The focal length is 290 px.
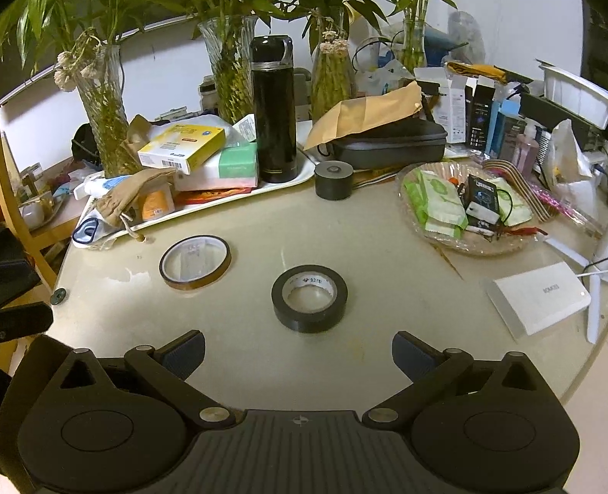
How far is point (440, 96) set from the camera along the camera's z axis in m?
0.520

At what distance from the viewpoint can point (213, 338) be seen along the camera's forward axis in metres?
0.255

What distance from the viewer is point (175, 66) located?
792 millimetres

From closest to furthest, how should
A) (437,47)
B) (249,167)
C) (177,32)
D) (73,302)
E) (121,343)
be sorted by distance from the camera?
(121,343) < (73,302) < (249,167) < (177,32) < (437,47)

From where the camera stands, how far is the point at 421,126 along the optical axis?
1.441 ft

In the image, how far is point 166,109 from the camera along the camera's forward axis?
2.851 ft

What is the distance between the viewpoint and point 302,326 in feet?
0.824

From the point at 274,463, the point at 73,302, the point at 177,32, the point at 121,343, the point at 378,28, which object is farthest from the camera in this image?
the point at 177,32

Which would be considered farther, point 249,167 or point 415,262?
point 249,167

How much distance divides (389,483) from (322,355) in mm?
214

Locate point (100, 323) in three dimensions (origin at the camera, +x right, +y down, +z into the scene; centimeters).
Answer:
(-23.7, 8.5, 26.4)

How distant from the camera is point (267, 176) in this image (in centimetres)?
45.6

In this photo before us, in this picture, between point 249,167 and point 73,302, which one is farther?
point 249,167

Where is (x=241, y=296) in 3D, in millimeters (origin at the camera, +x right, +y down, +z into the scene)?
(-65, 51, 294)

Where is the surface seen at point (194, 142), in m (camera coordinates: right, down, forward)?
(-0.163, -0.158, 0.390)

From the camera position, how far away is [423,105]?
562 millimetres

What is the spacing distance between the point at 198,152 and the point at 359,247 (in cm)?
26.2

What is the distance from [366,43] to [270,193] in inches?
36.08

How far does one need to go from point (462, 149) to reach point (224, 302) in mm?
588

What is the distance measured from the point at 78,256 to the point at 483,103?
834 mm

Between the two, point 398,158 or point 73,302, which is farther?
point 398,158

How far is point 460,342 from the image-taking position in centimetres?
23.6

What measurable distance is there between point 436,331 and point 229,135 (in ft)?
1.368
